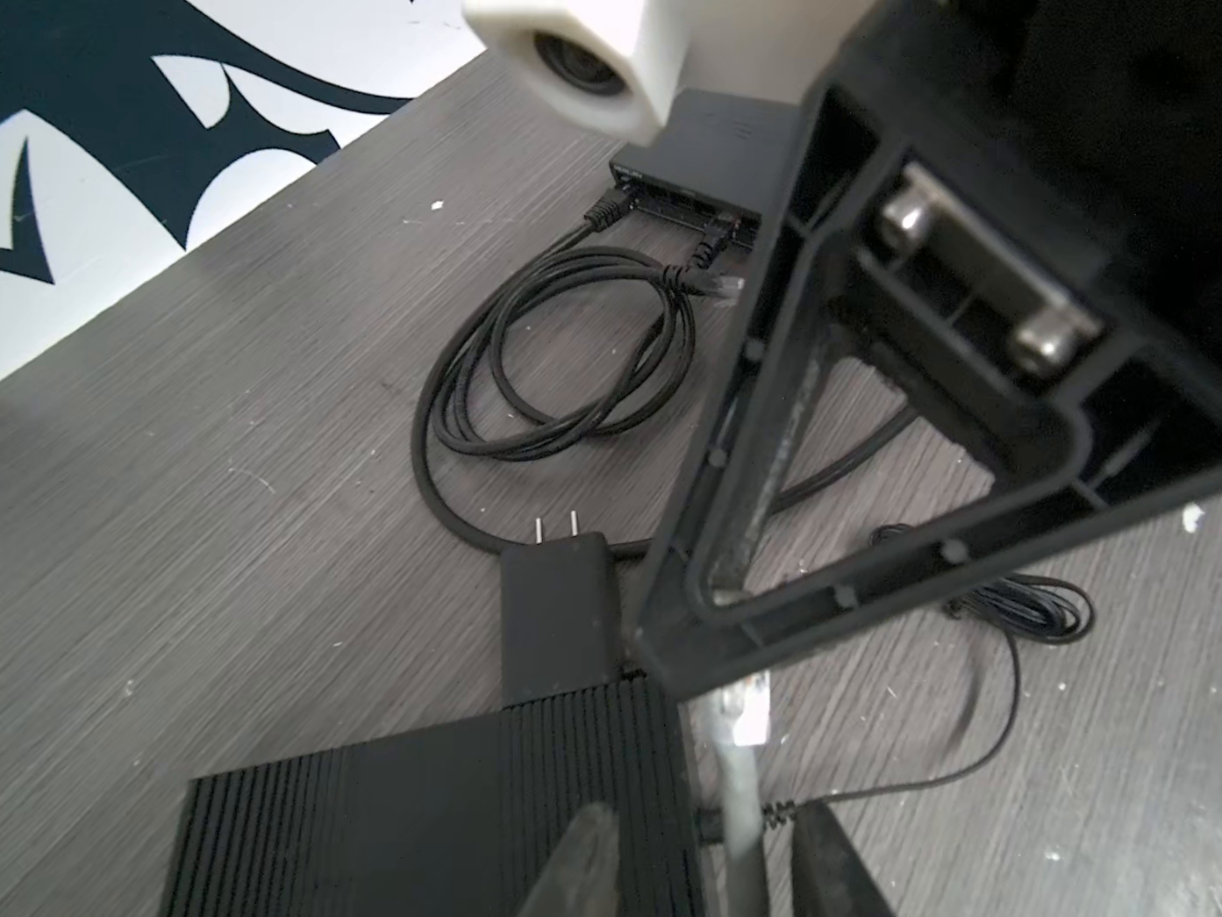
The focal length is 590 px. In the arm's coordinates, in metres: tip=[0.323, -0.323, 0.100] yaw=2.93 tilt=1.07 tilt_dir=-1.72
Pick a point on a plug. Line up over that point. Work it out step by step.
Plug: pixel (564, 652)
Where the gripper would land: (722, 874)
Gap right in the picture: about -0.045 m
Gap up in the picture: about 0.054 m
Picture right, in the arm's axes = (cos(yaw), sin(yaw)) = (cos(2.93), sin(2.93)) = (-0.978, 0.210)
Picture up, in the arm's axes = (-sin(yaw), cos(yaw)) = (-0.210, -0.978)
Move = gap right * picture right + gap up * picture up = -0.045 * (-0.978, 0.210) + 0.054 * (-0.210, -0.978) = (0.033, -0.062) m
Goal = tip + move = (0.323, -0.323) + (0.033, -0.062) = (0.356, -0.385) m
Distance to move = sqrt(0.033^2 + (-0.062)^2) = 0.070 m
Lined up before the move (within 0.02 m)? 0.070 >= 0.02, so no
